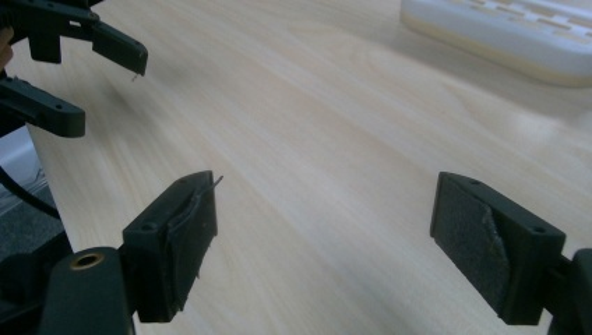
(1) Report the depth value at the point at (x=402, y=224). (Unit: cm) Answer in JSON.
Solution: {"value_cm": 16.2}
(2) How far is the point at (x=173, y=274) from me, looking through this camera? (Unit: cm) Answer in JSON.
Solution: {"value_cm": 6.8}
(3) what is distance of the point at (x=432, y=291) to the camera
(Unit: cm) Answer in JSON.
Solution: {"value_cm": 14.1}
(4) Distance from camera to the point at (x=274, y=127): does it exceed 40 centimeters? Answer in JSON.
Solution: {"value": false}
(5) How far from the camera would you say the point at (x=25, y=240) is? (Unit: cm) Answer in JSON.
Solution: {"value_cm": 114.6}
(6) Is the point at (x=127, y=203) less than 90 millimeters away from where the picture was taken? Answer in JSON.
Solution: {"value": false}
